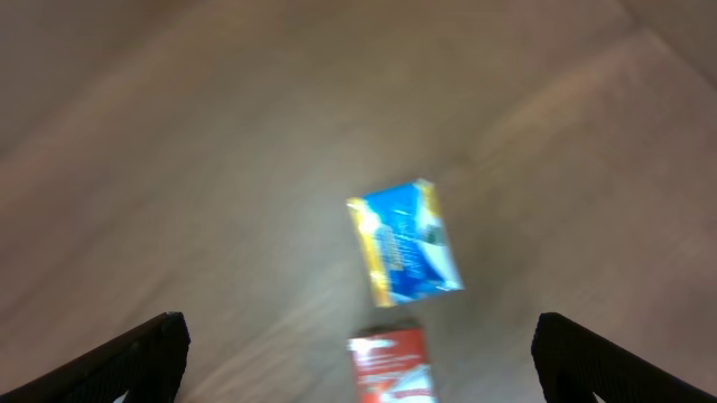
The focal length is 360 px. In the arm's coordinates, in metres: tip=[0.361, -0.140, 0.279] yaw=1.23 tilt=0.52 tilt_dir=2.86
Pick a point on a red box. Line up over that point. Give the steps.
Red box: at (392, 367)
Spot straight below the gripper: (366, 257)
Offset right in the image ≈ 0.025 m
Offset up in the image ≈ -0.101 m
Image right, in the arm's axes = (cos(yaw), sin(yaw)) = (cos(1.23), sin(1.23)) = (0.334, 0.942)
Image up, in the arm's axes = (-sin(yaw), cos(yaw)) = (-0.942, 0.334)
Move = offset right · image right + offset up · image up = 0.025 · (0.334, 0.942) + (-0.101) · (-0.942, 0.334) = (0.103, -0.010) m
Target = tip + move = (0.361, -0.140) + (0.103, -0.010) = (0.464, -0.150) m
Distance to move = √(0.103² + (-0.010)²) = 0.103 m
Already lined up (within 0.02 m)? 0.103 ≥ 0.02, so no
